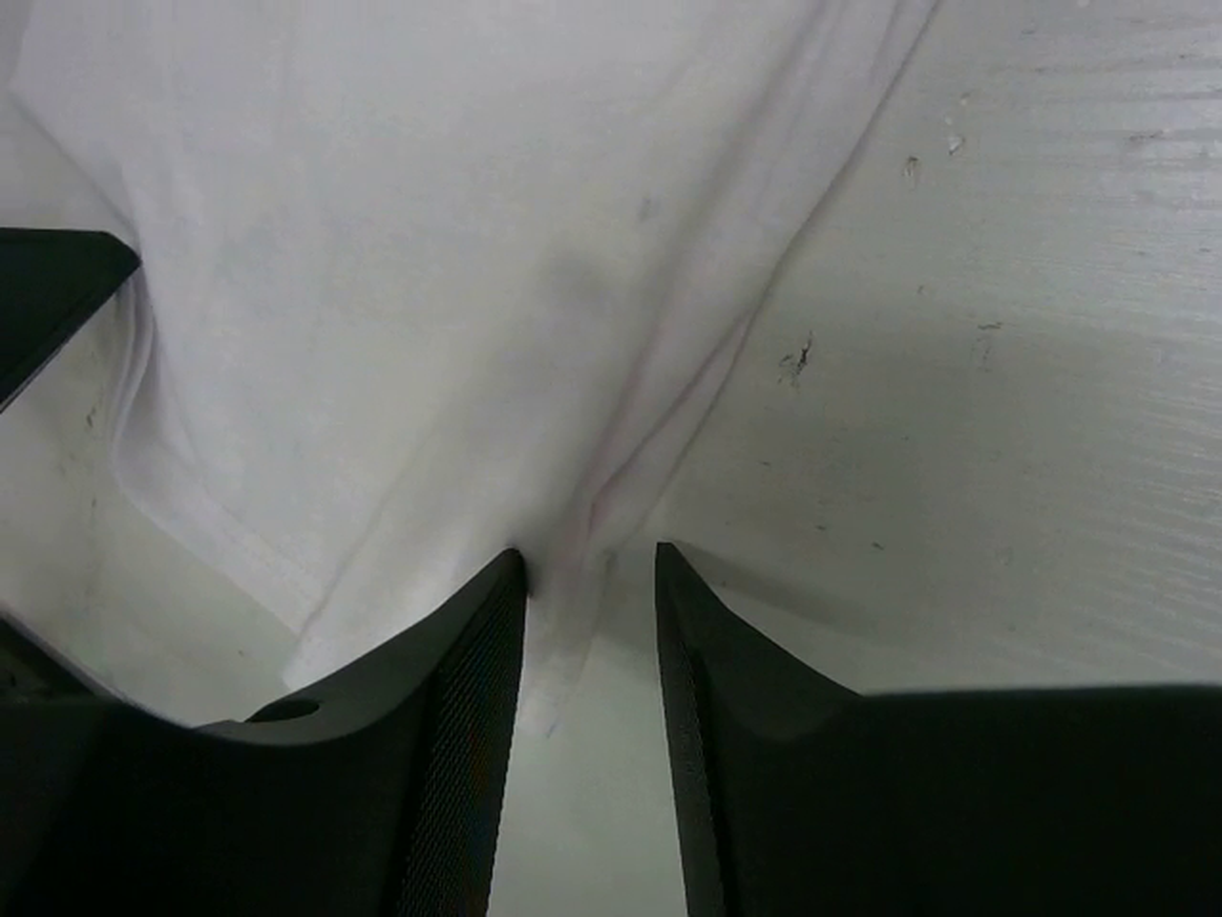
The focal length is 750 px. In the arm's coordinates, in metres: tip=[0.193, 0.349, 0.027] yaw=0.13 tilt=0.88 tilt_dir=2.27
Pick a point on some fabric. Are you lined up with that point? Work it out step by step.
Fabric: pixel (464, 243)
Spot straight below the gripper: (620, 549)
Gap right in the image ≈ -0.037 m
Gap up in the image ≈ 0.064 m
Image right, in the arm's axes = (cos(yaw), sin(yaw)) = (cos(0.13), sin(0.13)) = (0.992, 0.130)
Image up, in the arm's axes = (-sin(yaw), cos(yaw)) = (-0.130, 0.992)
Move = gap right × image right + gap up × image up = -0.037 × (0.992, 0.130) + 0.064 × (-0.130, 0.992) = (-0.045, 0.059) m
New position = tip + move = (0.193, 0.349) + (-0.045, 0.059) = (0.148, 0.408) m
Length of the move = √((-0.045)² + 0.059²) = 0.074 m
Lined up (within 0.02 m)? 0.074 ≥ 0.02, so no
